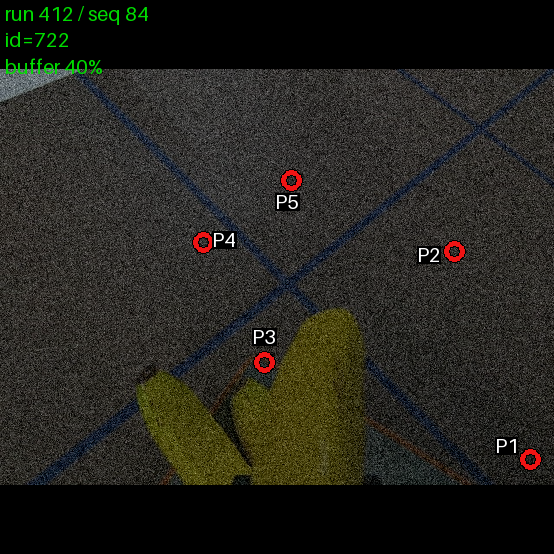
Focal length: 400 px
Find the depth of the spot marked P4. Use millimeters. 440 millimeters
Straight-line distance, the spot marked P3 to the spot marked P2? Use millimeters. 294 millimeters
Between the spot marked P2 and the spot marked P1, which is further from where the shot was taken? the spot marked P2
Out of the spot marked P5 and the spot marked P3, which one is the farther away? the spot marked P5
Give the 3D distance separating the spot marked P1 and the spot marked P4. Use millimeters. 394 millimeters
